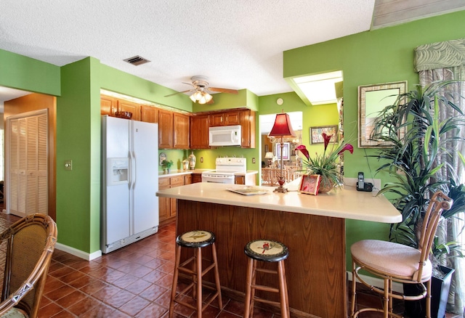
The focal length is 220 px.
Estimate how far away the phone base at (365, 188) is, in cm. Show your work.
Opposite edges: (356, 185), (373, 187)
Physical span across the view ≈ 16.8 cm
Span in pixels = sqrt((373 - 356)^2 + (187 - 185)^2) = 17 px
Depth = focal length * physical span / span in pixels = 220 * 16.8 / 17 = 217.4 cm
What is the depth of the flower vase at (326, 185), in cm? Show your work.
Opposite edges: (325, 176), (325, 193)
Physical span across the view ≈ 14.4 cm
Span in pixels = 193 - 176 = 17 px
Depth = focal length * physical span / span in pixels = 220 * 14.4 / 17 = 186.4 cm
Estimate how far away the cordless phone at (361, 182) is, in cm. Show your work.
Opposite edges: (360, 171), (360, 190)
Physical span across the view ≈ 18.9 cm
Span in pixels = 190 - 171 = 19 px
Depth = focal length * physical span / span in pixels = 220 * 18.9 / 19 = 218.8 cm
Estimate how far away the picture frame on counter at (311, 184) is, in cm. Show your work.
Opposite edges: (300, 184), (319, 184)
Physical span across the view ≈ 17.0 cm
Span in pixels = 319 - 300 = 19 px
Depth = focal length * physical span / span in pixels = 220 * 17.0 / 19 = 196.8 cm
